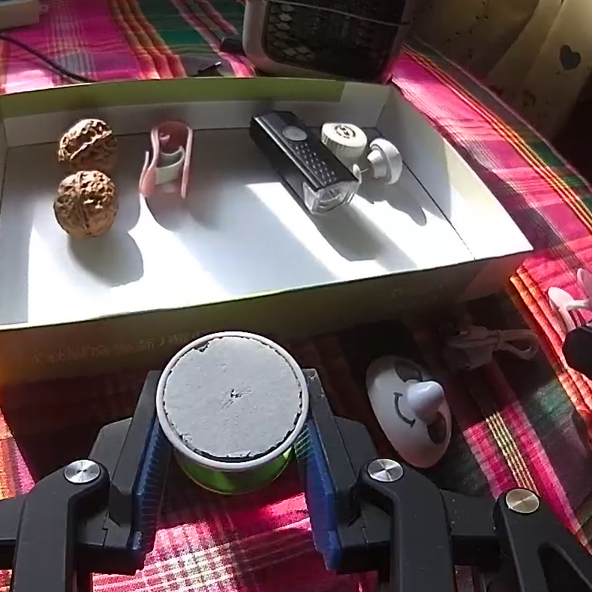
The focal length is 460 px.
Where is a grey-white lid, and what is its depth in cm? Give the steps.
Pixel: (231, 406)
Edge pixels: (169, 442), (304, 376)
Size in pixels = √((304 - 169)² + (442 - 376)²) = 150 px
True size ≈ 3.4 cm
Depth = focal length × true size / size in pixels = 460 × 3.4 / 150 = 10.4 cm
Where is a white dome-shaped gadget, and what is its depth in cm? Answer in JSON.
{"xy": [410, 412], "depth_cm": 14.3}
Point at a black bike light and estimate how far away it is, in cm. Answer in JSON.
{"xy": [306, 162], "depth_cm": 21.9}
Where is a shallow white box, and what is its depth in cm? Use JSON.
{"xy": [231, 237], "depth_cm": 20.9}
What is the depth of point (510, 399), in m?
0.175
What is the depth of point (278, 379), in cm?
10.2
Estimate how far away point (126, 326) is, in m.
0.137
